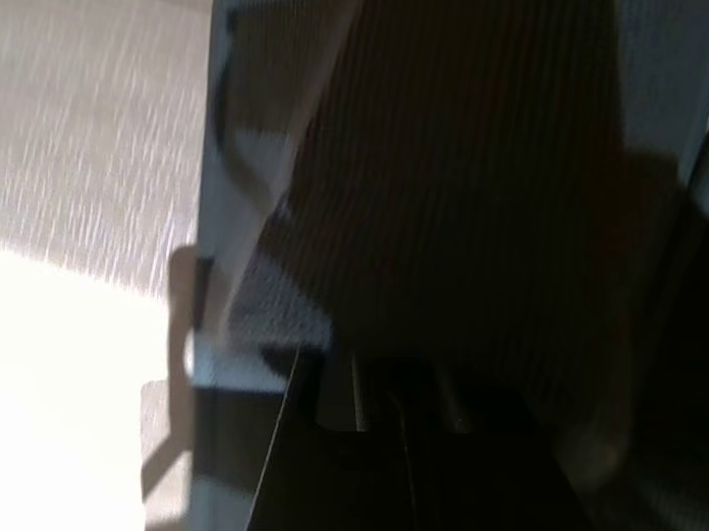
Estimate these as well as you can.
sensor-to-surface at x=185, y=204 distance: 15.0 cm
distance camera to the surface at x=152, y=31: 14.4 cm
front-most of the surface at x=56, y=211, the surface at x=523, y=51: the surface at x=523, y=51
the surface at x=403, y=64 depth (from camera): 11.7 cm
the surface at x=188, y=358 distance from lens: 15.6 cm
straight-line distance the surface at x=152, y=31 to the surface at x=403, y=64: 6.3 cm
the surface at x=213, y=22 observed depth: 14.2 cm
